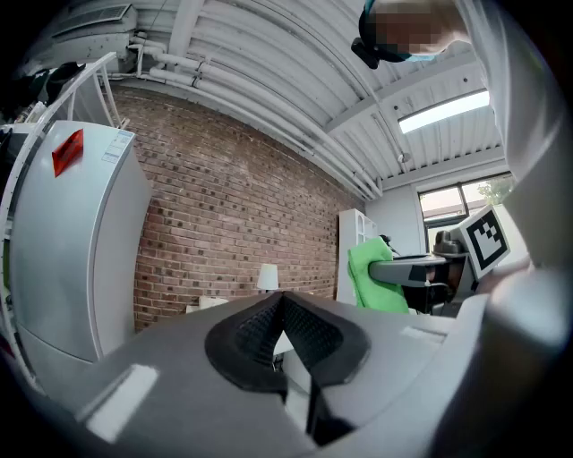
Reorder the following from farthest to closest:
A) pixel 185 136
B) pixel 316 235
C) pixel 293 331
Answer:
1. pixel 316 235
2. pixel 185 136
3. pixel 293 331

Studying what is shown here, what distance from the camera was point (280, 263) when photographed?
1.313m

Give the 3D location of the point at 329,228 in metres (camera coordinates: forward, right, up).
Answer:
(1.887, 0.640, -0.024)

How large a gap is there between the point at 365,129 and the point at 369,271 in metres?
2.301

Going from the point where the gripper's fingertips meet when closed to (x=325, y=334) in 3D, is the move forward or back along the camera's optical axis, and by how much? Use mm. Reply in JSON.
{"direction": "back", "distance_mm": 48}

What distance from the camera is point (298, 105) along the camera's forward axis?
1.337 meters

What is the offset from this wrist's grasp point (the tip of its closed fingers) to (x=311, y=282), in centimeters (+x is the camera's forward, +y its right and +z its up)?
(142.5, 31.1, -61.2)

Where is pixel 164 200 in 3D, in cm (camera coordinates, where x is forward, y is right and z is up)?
(77.3, -85.9, 18.7)

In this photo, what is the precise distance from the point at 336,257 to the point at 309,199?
0.955 meters

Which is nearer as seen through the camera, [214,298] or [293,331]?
[293,331]

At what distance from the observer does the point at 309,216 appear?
1.658 meters

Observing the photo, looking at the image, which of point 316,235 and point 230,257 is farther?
point 316,235

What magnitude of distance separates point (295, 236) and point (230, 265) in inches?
29.61

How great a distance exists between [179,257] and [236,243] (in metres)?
0.447

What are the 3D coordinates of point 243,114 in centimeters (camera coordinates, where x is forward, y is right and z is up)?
(118.8, -43.8, 121.7)

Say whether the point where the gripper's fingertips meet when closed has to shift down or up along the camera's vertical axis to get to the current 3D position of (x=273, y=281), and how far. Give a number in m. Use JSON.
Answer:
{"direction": "down", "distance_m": 0.338}

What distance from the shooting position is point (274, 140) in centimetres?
149.3

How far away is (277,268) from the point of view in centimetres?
128.4

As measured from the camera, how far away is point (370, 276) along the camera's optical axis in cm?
17.1

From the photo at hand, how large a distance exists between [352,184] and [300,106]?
63.07 inches

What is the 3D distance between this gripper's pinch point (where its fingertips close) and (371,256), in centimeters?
13.8

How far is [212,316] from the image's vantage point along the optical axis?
0.065 metres

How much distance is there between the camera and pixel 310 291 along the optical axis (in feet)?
4.949

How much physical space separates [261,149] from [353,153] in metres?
1.615

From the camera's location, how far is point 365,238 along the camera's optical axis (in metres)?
1.900

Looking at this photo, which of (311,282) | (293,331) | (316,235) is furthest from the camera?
(316,235)

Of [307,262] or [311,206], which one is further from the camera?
[311,206]
